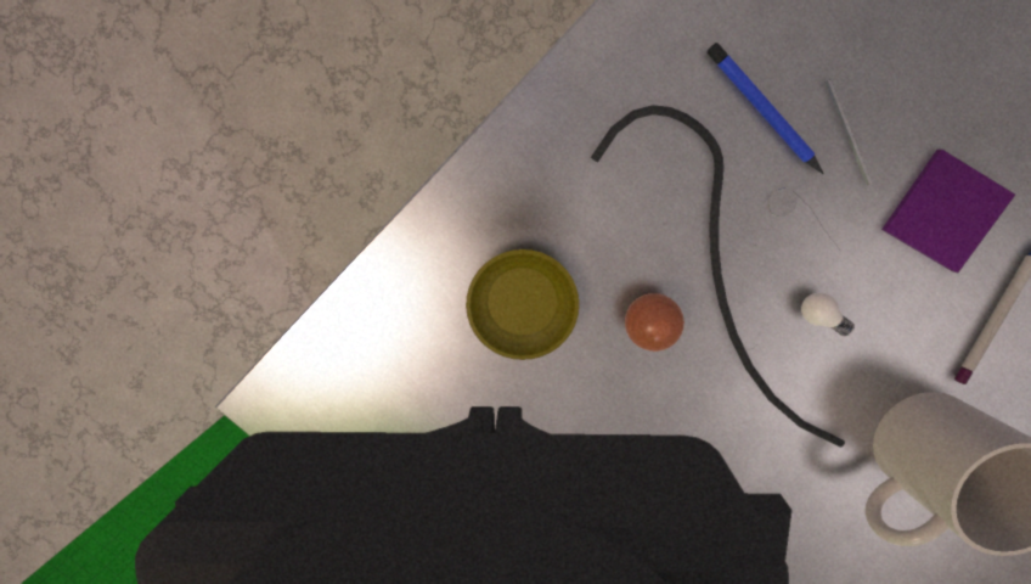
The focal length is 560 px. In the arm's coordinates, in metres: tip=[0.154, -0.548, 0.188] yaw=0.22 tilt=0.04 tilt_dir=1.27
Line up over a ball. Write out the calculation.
Ball: at (654, 321)
Going straight down, the gripper lands at: (512, 268)
Offset right in the picture: about 0.094 m
Offset up in the picture: about -0.029 m
Picture right, in the arm's axes = (cos(yaw), sin(yaw)) = (cos(0.22), sin(0.22)) = (0.976, 0.218)
Picture up, in the arm's axes = (-sin(yaw), cos(yaw)) = (-0.218, 0.976)
Move = offset right * picture right + offset up * picture up = 0.094 * (0.976, 0.218) + (-0.029) * (-0.218, 0.976) = (0.098, -0.008) m
New position = tip + move = (0.154, -0.548) + (0.098, -0.008) = (0.252, -0.556) m
Length of the move = sqrt(0.098^2 + (-0.008)^2) = 0.098 m
Lined up already (within 0.02 m)? 0.098 >= 0.02, so no
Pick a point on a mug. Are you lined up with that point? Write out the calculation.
Mug: at (937, 465)
Going straight down, the gripper lands at: (512, 268)
Offset right in the picture: about 0.275 m
Offset up in the picture: about -0.119 m
Picture right, in the arm's axes = (cos(yaw), sin(yaw)) = (cos(0.22), sin(0.22)) = (0.976, 0.218)
Picture up, in the arm's axes = (-sin(yaw), cos(yaw)) = (-0.218, 0.976)
Move = offset right * picture right + offset up * picture up = 0.275 * (0.976, 0.218) + (-0.119) * (-0.218, 0.976) = (0.294, -0.056) m
New position = tip + move = (0.154, -0.548) + (0.294, -0.056) = (0.448, -0.604) m
Length of the move = sqrt(0.294^2 + (-0.056)^2) = 0.299 m
Lined up (within 0.02 m)? 0.299 >= 0.02, so no
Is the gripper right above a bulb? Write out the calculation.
Bulb: at (826, 313)
Going straight down, the gripper lands at: (512, 268)
Offset right in the picture: about 0.213 m
Offset up in the picture: about -0.027 m
Picture right, in the arm's axes = (cos(yaw), sin(yaw)) = (cos(0.22), sin(0.22)) = (0.976, 0.218)
Picture up, in the arm's axes = (-sin(yaw), cos(yaw)) = (-0.218, 0.976)
Move = offset right * picture right + offset up * picture up = 0.213 * (0.976, 0.218) + (-0.027) * (-0.218, 0.976) = (0.214, 0.020) m
New position = tip + move = (0.154, -0.548) + (0.214, 0.020) = (0.368, -0.528) m
Length of the move = sqrt(0.214^2 + 0.020^2) = 0.215 m
Lined up (within 0.02 m)? 0.215 >= 0.02, so no
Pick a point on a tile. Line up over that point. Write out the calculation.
Tile: at (948, 211)
Going straight down, the gripper lands at: (512, 268)
Offset right in the picture: about 0.298 m
Offset up in the picture: about 0.040 m
Picture right, in the arm's axes = (cos(yaw), sin(yaw)) = (cos(0.22), sin(0.22)) = (0.976, 0.218)
Picture up, in the arm's axes = (-sin(yaw), cos(yaw)) = (-0.218, 0.976)
Move = offset right * picture right + offset up * picture up = 0.298 * (0.976, 0.218) + 0.040 * (-0.218, 0.976) = (0.282, 0.104) m
New position = tip + move = (0.154, -0.548) + (0.282, 0.104) = (0.436, -0.444) m
Length of the move = sqrt(0.282^2 + 0.104^2) = 0.301 m
Lined up already (within 0.02 m)? 0.301 >= 0.02, so no
